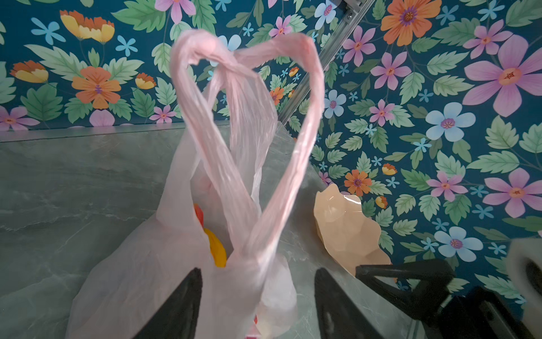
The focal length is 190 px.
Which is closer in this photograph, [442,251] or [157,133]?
[157,133]

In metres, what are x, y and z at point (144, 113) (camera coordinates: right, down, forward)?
(-0.276, -0.128, 0.451)

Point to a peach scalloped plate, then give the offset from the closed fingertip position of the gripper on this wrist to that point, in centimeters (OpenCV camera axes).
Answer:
[346, 231], offset (26.3, 12.2, 48.4)

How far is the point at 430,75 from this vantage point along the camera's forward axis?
0.47 m

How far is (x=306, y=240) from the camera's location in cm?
49.4

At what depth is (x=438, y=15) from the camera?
0.44 meters

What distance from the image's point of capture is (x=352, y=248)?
56.0cm

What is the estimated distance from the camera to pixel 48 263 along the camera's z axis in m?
0.26

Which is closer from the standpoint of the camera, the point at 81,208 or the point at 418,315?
the point at 418,315

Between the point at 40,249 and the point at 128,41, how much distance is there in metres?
0.33

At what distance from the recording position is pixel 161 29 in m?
0.34

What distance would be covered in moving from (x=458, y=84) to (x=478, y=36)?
0.09 m

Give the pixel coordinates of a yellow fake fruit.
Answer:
(217, 248)

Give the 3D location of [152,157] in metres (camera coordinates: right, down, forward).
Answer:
(-0.235, -0.028, 0.413)

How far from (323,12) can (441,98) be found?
363mm

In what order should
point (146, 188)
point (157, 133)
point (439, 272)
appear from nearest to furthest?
point (439, 272) → point (146, 188) → point (157, 133)

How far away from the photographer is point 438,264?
0.18 metres

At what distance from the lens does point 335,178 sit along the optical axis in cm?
70.7

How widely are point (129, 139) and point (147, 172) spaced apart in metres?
0.09
